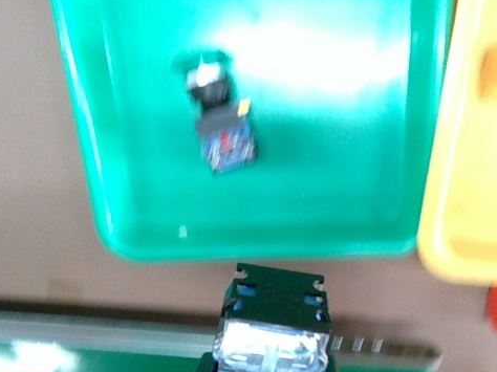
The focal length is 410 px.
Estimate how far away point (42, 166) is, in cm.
31.1
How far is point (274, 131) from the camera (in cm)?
29.9
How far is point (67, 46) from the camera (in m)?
0.26
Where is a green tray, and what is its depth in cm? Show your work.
Position in the image: (322, 51)
Edges: (76, 119), (435, 119)
Size in pixels = 435 - 76 = 359 px
True size ≈ 24.5 cm
Distance = focal length * true size / size in pixels = 410 * 24.5 / 359 = 28.0 cm
